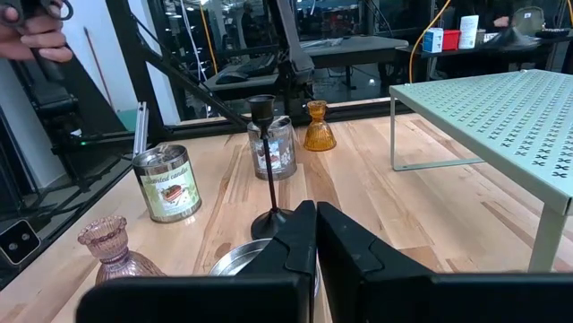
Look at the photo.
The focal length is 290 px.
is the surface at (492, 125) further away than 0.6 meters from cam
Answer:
No.
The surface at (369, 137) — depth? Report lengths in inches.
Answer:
24.6 inches.
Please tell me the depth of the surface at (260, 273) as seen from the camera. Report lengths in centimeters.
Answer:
5.7 centimeters.
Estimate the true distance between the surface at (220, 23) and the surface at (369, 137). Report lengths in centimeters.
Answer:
325.2 centimeters.
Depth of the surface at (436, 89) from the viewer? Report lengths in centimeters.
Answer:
38.9 centimeters.
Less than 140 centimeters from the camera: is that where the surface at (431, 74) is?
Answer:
No.
